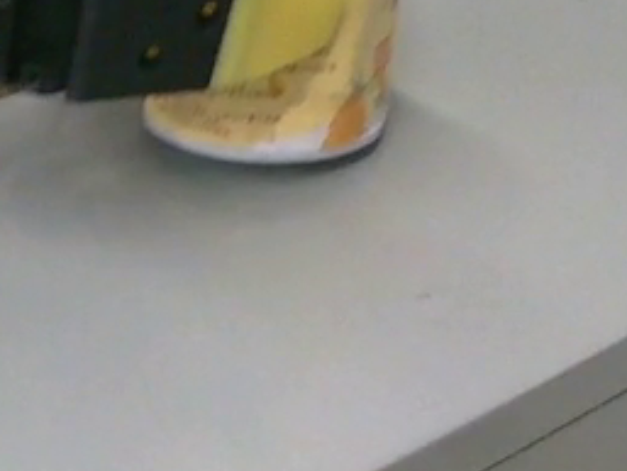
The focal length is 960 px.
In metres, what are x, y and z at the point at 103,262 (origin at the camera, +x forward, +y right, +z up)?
(0.247, -0.055, -0.007)

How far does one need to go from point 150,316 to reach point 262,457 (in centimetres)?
5.5

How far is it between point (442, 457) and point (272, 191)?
0.336 ft

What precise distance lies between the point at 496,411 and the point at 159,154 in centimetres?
13.8

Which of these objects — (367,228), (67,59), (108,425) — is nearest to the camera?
(108,425)

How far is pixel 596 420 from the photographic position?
23.0 cm

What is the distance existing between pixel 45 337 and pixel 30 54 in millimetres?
71

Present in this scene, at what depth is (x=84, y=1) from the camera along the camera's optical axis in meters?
0.23

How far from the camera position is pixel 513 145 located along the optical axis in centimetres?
29.2

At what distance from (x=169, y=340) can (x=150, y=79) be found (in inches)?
2.55

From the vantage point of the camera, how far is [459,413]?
199 mm

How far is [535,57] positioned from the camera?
1.117ft

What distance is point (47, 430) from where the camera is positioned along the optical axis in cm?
19.6

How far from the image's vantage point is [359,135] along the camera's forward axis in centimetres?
27.9

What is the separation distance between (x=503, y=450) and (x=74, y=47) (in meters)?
0.14

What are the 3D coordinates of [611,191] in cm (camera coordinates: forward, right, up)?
(26.9, 8.0, 1.1)

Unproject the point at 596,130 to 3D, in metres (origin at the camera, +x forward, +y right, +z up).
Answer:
(0.297, 0.084, 0.031)

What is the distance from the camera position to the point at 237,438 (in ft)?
0.64

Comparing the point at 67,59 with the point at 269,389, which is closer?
the point at 269,389

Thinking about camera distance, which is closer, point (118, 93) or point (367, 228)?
point (118, 93)

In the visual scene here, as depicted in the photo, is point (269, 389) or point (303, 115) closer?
point (269, 389)

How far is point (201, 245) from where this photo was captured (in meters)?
0.25

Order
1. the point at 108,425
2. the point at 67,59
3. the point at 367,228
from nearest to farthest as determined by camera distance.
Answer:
1. the point at 108,425
2. the point at 67,59
3. the point at 367,228
